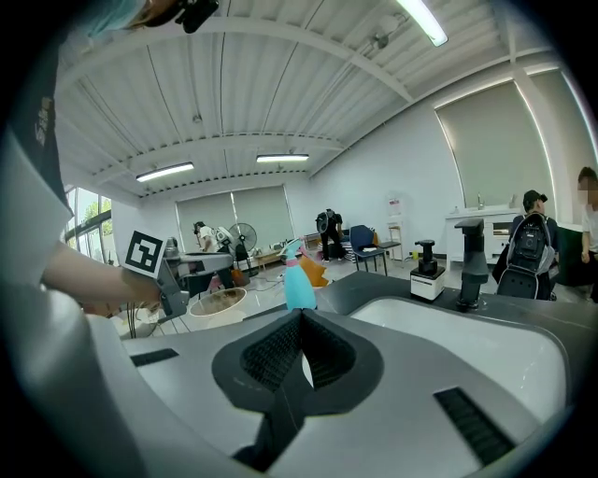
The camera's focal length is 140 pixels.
> I'm trying to figure out if pixel (293, 194) or the bottle located at (299, 285) is closer to the camera. Which?
bottle located at (299, 285)
> Which object has the greater depth, pixel (333, 159) or pixel (195, 312)?
pixel (333, 159)
> Could you work out the distance between the bottle located at (299, 285) and pixel (195, 312) in meters? Number only.
1.44
> For this image, determine the depth of pixel (237, 157). Use meters. Number only.
2.97
> Which sits closer to the camera, pixel (235, 181) or pixel (332, 148), in this frame?
pixel (332, 148)
